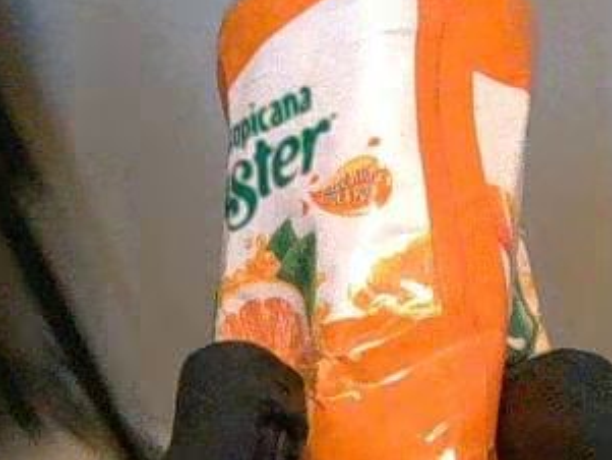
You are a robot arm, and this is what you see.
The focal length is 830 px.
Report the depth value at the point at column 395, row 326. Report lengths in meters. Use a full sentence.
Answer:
The point at column 395, row 326 is at a depth of 0.091 m.
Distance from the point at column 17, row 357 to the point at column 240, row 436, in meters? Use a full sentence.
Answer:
distance from the point at column 240, row 436 to the point at column 17, row 357 is roughly 0.868 m
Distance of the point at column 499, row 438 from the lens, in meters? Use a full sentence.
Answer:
The distance from the camera to the point at column 499, row 438 is 0.089 m.
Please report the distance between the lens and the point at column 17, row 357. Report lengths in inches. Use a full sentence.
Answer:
Looking through the camera, the point at column 17, row 357 is about 34.8 in away.
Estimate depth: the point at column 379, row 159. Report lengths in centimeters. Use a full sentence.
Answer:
Seen from the camera, the point at column 379, row 159 lies at a depth of 10.3 cm.
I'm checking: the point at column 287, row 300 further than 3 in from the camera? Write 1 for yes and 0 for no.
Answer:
1
